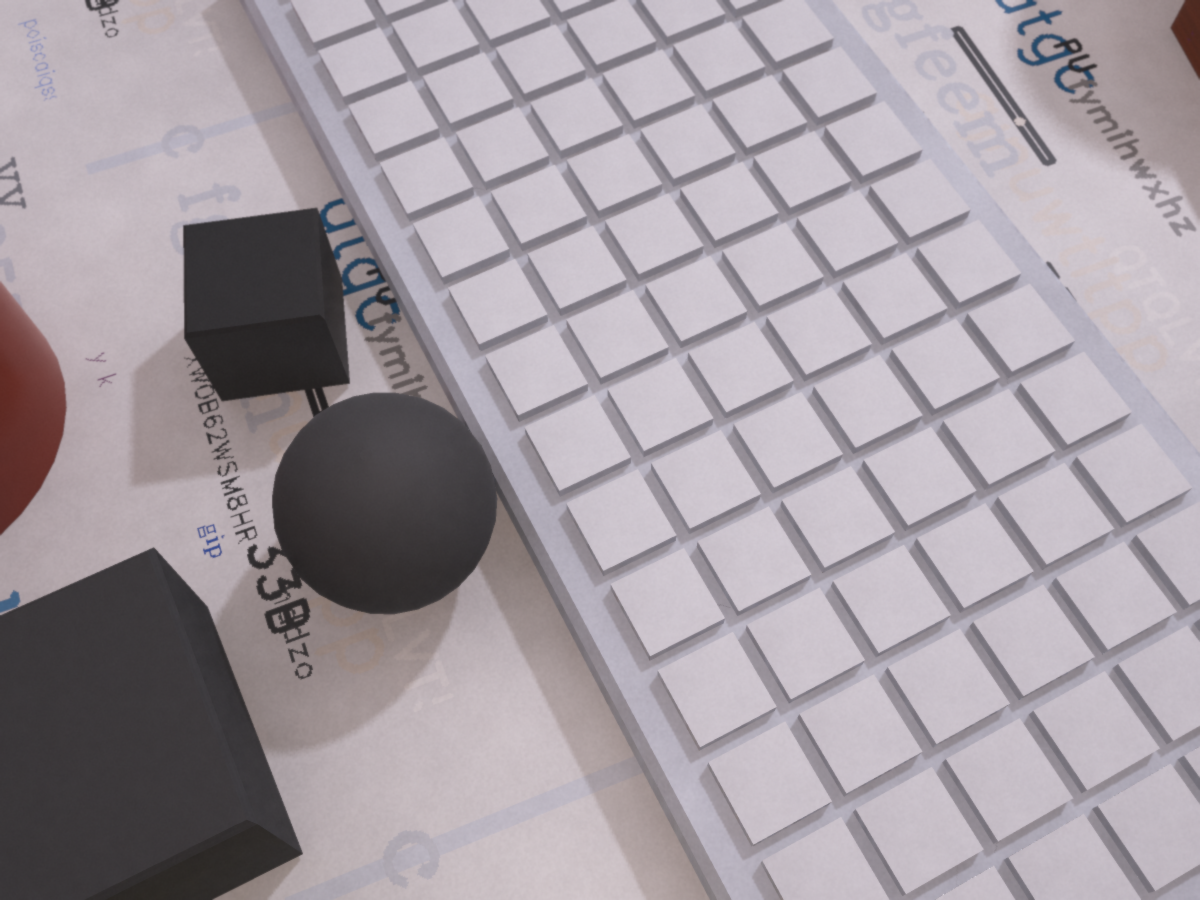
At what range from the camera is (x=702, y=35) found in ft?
0.980

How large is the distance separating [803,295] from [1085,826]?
4.69 inches

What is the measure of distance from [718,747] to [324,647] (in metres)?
0.082

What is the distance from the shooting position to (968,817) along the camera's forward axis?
0.725 ft

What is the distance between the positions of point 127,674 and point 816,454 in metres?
0.135

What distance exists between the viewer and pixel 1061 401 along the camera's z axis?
254 mm

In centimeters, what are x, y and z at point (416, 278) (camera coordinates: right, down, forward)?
(-4.0, -3.8, 27.3)

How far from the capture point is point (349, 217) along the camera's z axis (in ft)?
0.975

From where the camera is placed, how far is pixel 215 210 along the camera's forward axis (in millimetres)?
299

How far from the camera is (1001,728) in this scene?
0.225 m

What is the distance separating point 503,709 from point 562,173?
122 mm

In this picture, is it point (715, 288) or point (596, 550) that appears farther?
point (715, 288)

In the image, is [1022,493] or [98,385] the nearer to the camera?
[1022,493]

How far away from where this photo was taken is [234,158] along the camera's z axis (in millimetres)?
306

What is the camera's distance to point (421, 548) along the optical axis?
0.223 m

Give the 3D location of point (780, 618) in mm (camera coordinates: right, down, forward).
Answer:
(34, 32, 235)

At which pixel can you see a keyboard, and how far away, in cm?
(787,437), 25.1 cm

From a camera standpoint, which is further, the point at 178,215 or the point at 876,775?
the point at 178,215
